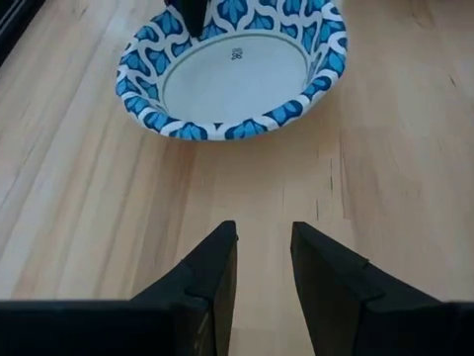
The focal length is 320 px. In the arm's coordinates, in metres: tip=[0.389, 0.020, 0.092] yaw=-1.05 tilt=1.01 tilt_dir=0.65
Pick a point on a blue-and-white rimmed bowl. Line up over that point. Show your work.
Blue-and-white rimmed bowl: at (218, 87)
Going straight down, the gripper lands at: (294, 308)
Error right in the image ≈ -0.045 m
Error up in the image ≈ 0.180 m
Image right, in the arm's axes = (cos(yaw), sin(yaw)) = (cos(-1.05), sin(-1.05)) = (0.498, -0.867)
Image up, in the arm's axes = (-sin(yaw), cos(yaw)) = (0.867, 0.498)
Move = error right × image right + error up × image up = -0.045 × (0.498, -0.867) + 0.180 × (0.867, 0.498) = (0.134, 0.129) m
Target = tip + move = (0.389, 0.020) + (0.134, 0.129) = (0.523, 0.149) m
Distance to move = √(0.134² + 0.129²) = 0.186 m
Lined up before moving (within 0.02 m)? 0.186 ≥ 0.02, so no
